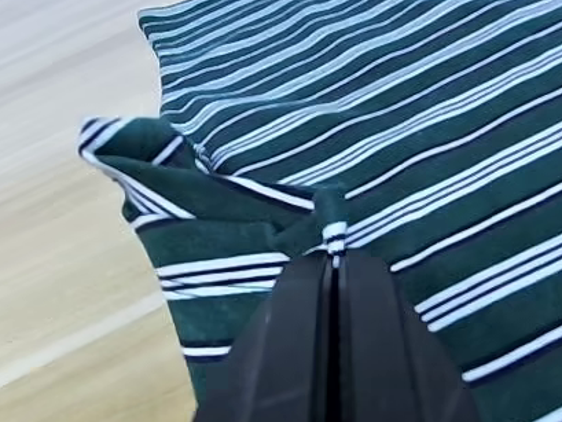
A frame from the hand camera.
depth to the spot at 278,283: 0.084 meters
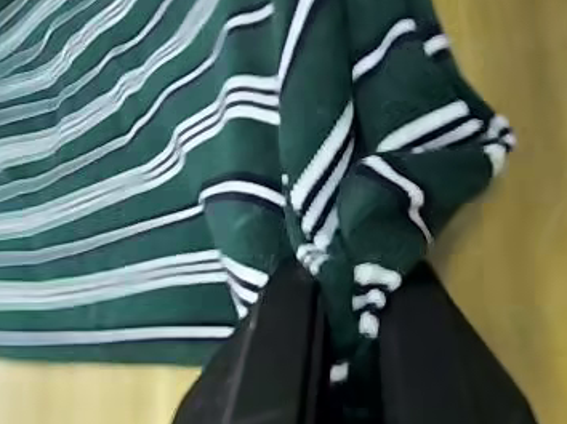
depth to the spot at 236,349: 0.066 meters
